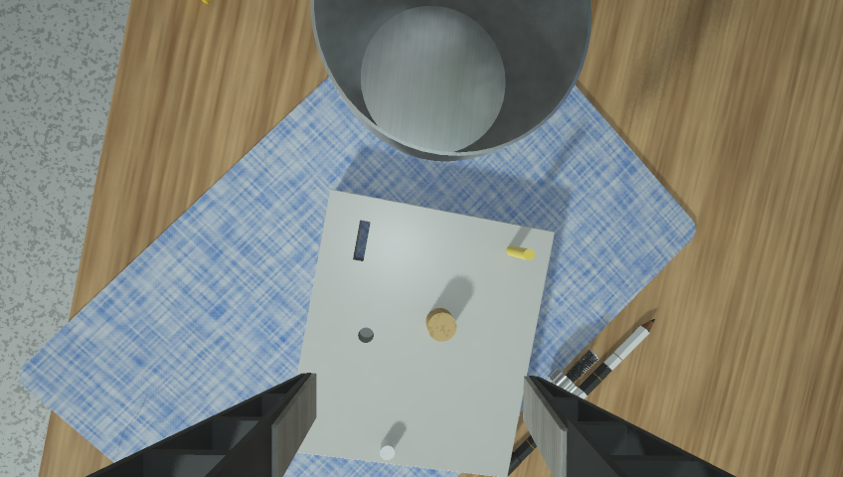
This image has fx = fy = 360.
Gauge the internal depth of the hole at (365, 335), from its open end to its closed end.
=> Approx. 0.9 cm
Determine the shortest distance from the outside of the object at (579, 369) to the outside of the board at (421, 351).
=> Approx. 1.7 cm
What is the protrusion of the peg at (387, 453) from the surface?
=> Approx. 0.6 cm
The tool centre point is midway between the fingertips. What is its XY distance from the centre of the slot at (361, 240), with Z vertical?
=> Approx. 6.4 cm
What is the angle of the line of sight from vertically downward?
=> Approx. 6°
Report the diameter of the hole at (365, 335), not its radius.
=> Approx. 0.9 cm
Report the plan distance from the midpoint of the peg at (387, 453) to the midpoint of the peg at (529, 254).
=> Approx. 13.0 cm
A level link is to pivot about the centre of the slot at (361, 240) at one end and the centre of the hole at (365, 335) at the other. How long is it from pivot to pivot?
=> Approx. 5.2 cm
